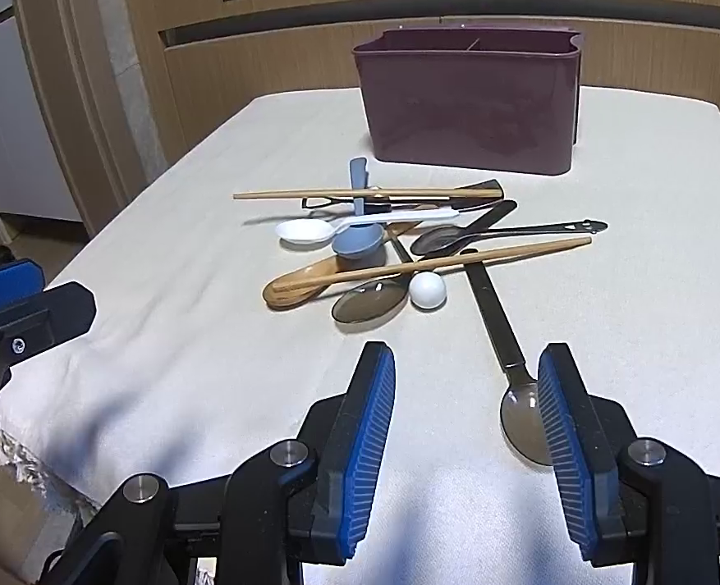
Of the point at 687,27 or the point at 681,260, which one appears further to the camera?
the point at 687,27

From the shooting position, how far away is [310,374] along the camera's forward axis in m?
0.274

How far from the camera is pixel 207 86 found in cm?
69.8

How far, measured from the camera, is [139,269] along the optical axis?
1.266ft

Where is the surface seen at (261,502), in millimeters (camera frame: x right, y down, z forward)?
(-17, 33, 74)

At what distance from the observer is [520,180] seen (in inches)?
15.13

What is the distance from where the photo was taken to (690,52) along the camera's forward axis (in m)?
0.424

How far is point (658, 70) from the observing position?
1.488ft

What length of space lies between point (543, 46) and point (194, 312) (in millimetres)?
350

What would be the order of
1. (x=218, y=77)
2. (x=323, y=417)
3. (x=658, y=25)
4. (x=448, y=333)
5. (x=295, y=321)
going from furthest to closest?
(x=218, y=77), (x=658, y=25), (x=295, y=321), (x=448, y=333), (x=323, y=417)

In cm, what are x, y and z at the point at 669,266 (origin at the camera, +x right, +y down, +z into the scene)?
(19.4, -1.3, 27.7)

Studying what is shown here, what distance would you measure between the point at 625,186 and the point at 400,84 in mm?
201

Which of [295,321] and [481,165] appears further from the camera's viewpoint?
[481,165]

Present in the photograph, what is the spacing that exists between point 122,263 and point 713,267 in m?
0.448

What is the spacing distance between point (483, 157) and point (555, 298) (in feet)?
0.547

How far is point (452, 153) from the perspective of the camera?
16.13 inches

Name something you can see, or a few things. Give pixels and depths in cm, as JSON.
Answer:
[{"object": "glossy wooden spoon", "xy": [302, 288], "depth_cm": 31.8}]

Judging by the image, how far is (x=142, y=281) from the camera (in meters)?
0.373
